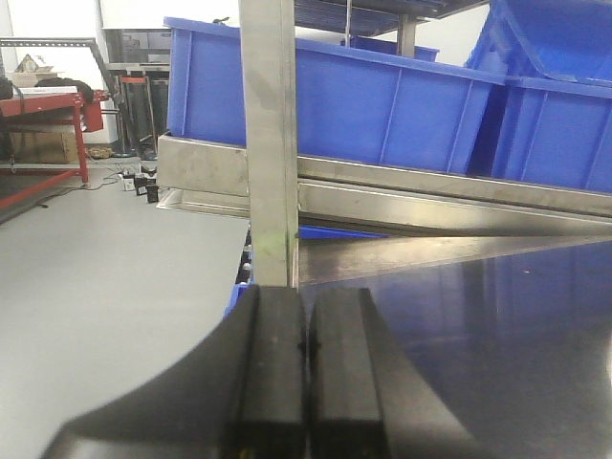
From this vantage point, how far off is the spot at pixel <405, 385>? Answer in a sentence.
The image puts the spot at pixel <405, 385> at a depth of 7.7 centimetres.
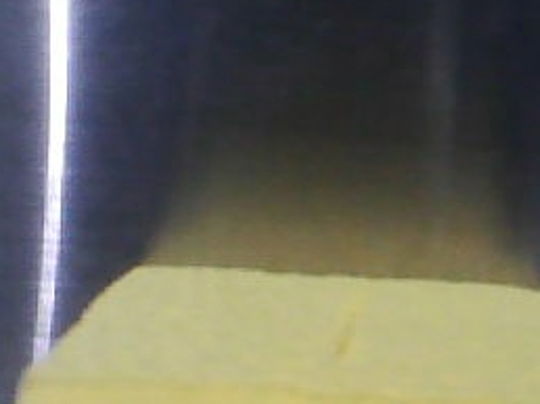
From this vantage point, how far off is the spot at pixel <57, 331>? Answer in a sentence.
The image puts the spot at pixel <57, 331> at a depth of 14.7 centimetres.
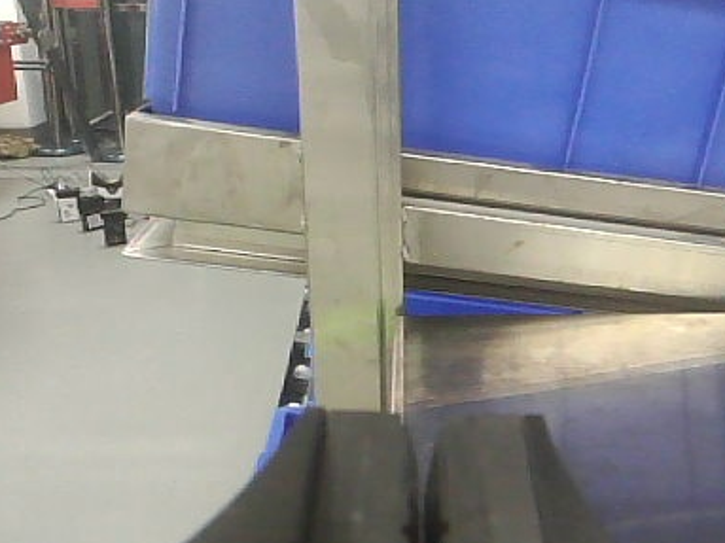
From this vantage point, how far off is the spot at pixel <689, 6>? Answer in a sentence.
The image puts the spot at pixel <689, 6> at a depth of 64.1 centimetres.
